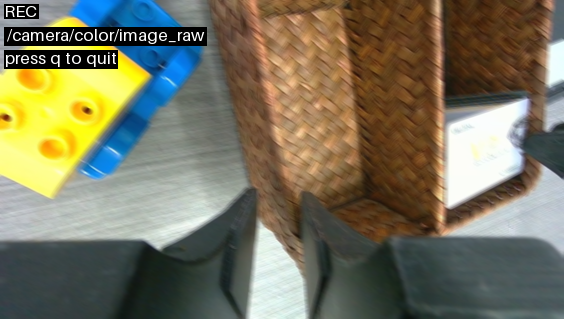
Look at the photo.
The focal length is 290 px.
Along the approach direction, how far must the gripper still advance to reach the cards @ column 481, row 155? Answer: 37 millimeters
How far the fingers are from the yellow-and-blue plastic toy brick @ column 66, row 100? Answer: 96 millimeters
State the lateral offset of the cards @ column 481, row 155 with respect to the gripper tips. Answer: Right by 131 millimeters
